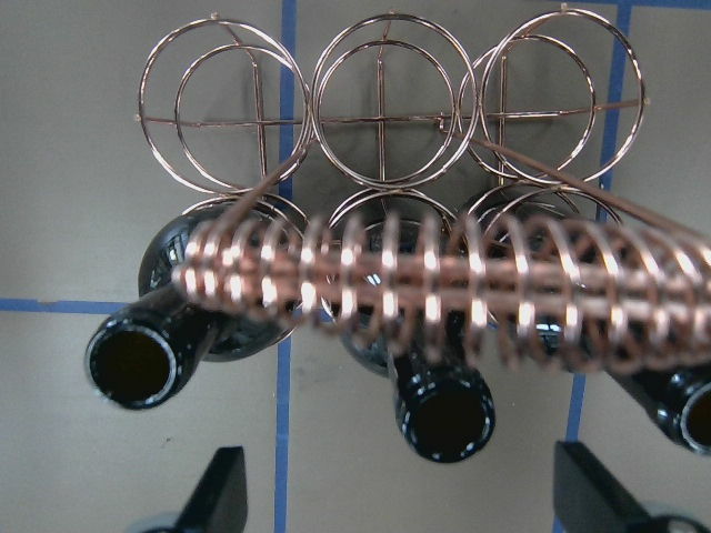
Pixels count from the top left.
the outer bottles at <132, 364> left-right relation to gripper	Left
